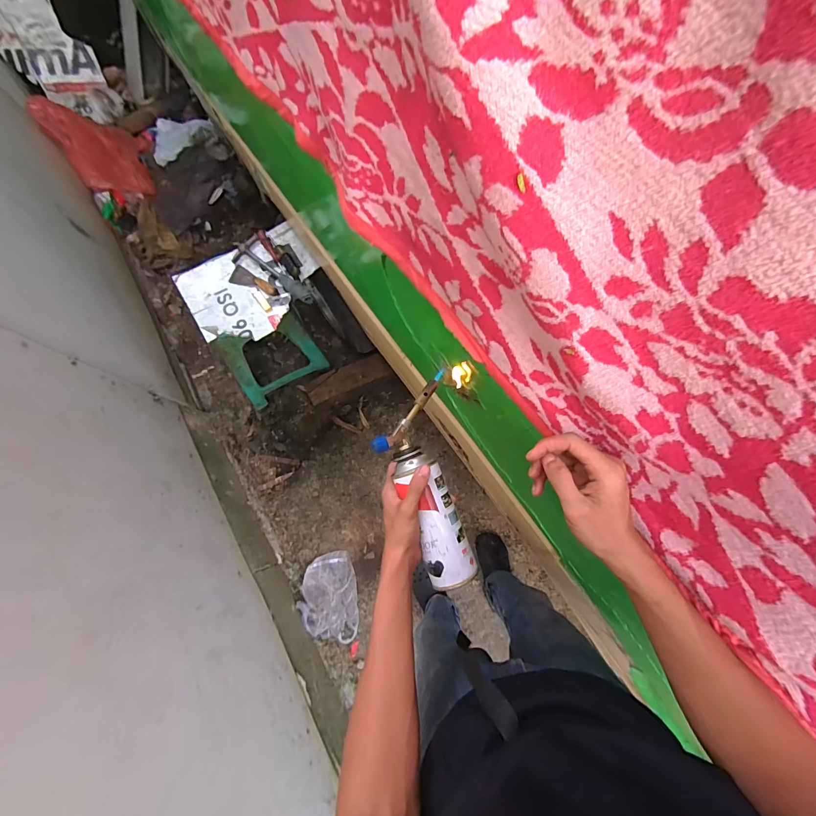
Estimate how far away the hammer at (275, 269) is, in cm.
103.6
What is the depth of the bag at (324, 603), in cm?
126.5
